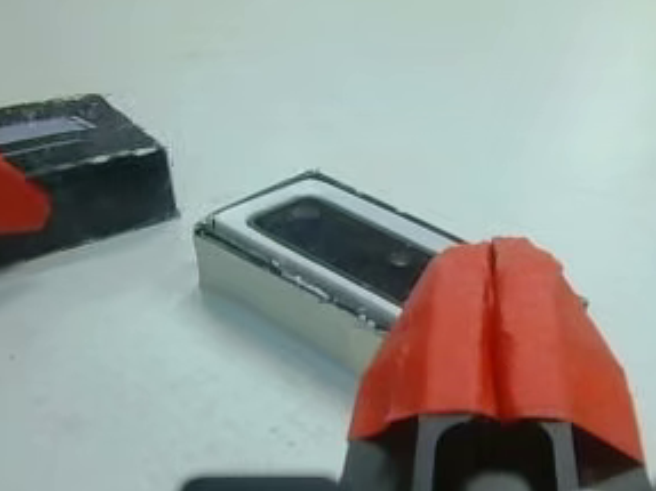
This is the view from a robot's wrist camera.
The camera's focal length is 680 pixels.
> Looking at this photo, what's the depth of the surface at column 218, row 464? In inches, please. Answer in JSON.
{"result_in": 6.3}
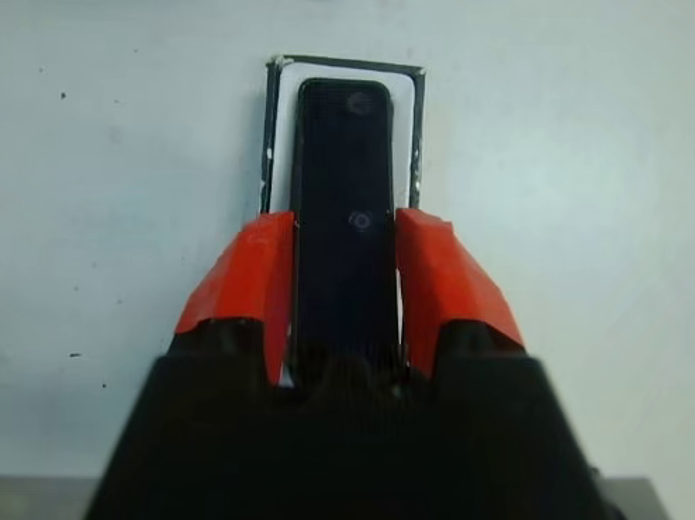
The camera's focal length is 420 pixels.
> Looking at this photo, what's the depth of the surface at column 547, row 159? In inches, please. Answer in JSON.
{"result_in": 6.1}
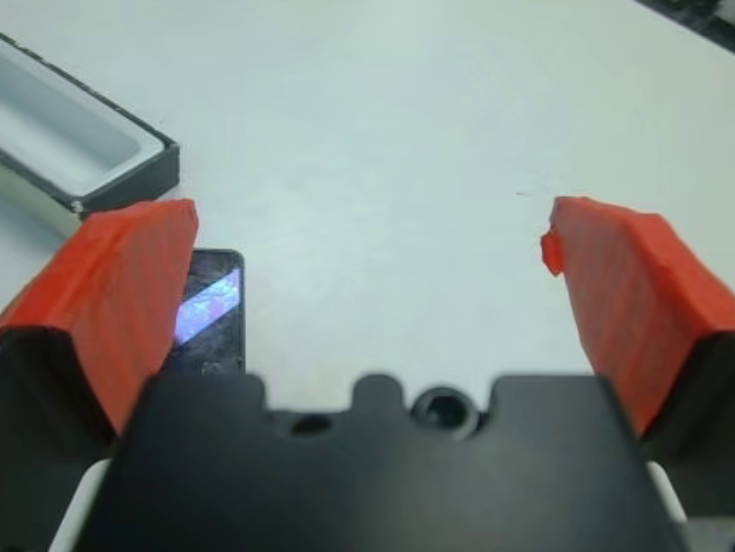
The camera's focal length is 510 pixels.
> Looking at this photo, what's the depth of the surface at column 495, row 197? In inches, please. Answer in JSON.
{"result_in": 10.3}
